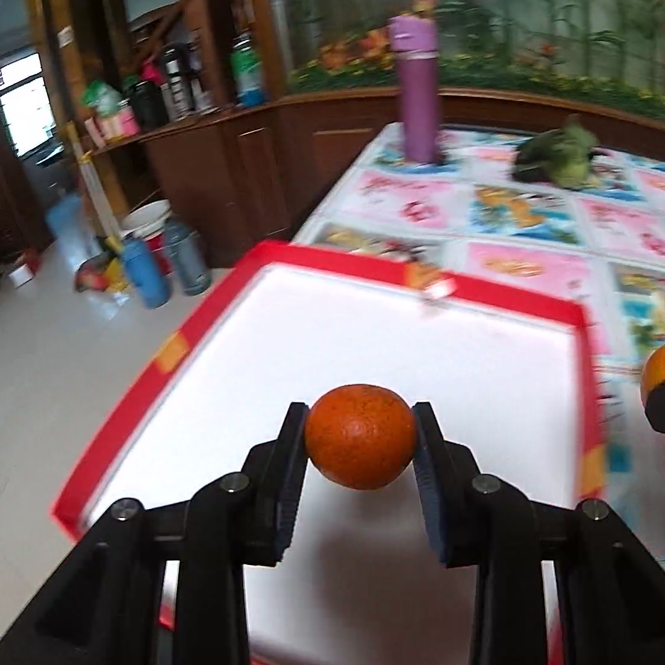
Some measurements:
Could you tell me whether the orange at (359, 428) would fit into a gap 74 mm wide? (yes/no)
yes
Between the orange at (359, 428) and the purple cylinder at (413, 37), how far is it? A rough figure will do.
about 480 mm
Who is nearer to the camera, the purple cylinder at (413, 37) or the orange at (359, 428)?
the orange
